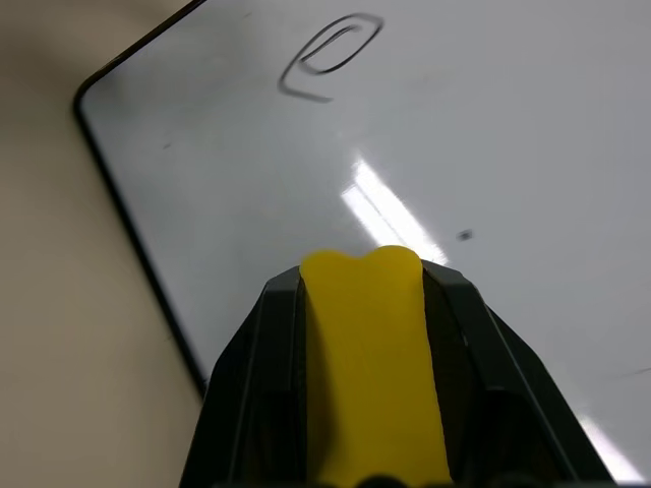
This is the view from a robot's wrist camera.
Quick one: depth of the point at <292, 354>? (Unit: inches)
3 in.
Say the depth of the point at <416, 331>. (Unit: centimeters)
9 cm.
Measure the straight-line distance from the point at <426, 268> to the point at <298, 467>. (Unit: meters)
0.05 m.
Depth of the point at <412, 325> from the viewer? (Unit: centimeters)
9 cm.
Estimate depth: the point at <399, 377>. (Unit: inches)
3 in.
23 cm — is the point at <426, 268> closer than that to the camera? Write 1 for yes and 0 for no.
1
